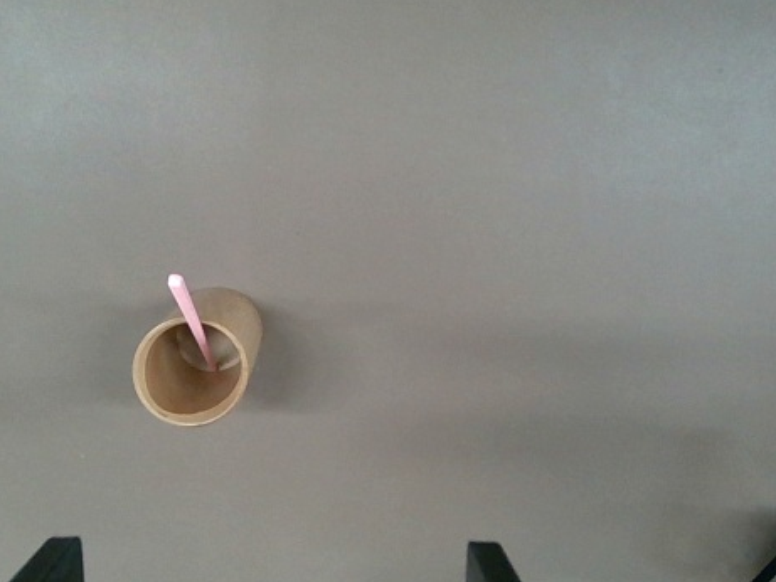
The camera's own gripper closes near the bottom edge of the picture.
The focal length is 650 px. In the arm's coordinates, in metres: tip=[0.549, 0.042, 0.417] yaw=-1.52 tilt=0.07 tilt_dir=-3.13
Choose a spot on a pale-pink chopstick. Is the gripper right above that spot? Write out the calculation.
Pale-pink chopstick: at (175, 281)
Spot straight below the gripper: (308, 297)
Error right in the picture ≈ -0.072 m
Error up in the picture ≈ 0.041 m
Picture right, in the arm's axes = (cos(yaw), sin(yaw)) = (cos(-1.52), sin(-1.52)) = (0.051, -0.999)
Picture up, in the arm's axes = (-sin(yaw), cos(yaw)) = (0.999, 0.051)
Move = error right × picture right + error up × picture up = -0.072 × (0.051, -0.999) + 0.041 × (0.999, 0.051) = (0.037, 0.074) m
Goal = tip + move = (0.549, 0.042) + (0.037, 0.074) = (0.586, 0.116) m
Distance to move = √(0.037² + 0.074²) = 0.083 m
Lined up (within 0.02 m)? 0.083 ≥ 0.02, so no
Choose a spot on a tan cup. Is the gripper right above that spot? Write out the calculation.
Tan cup: at (175, 384)
Spot straight below the gripper: (308, 297)
Error right in the picture ≈ -0.103 m
Error up in the picture ≈ -0.056 m
Picture right, in the arm's axes = (cos(yaw), sin(yaw)) = (cos(-1.52), sin(-1.52)) = (0.051, -0.999)
Picture up, in the arm's axes = (-sin(yaw), cos(yaw)) = (0.999, 0.051)
Move = error right × picture right + error up × picture up = -0.103 × (0.051, -0.999) + (-0.056) × (0.999, 0.051) = (-0.061, 0.100) m
Goal = tip + move = (0.549, 0.042) + (-0.061, 0.100) = (0.488, 0.142) m
Distance to move = √((-0.061)² + 0.100²) = 0.117 m
Lined up (within 0.02 m)? 0.117 ≥ 0.02, so no
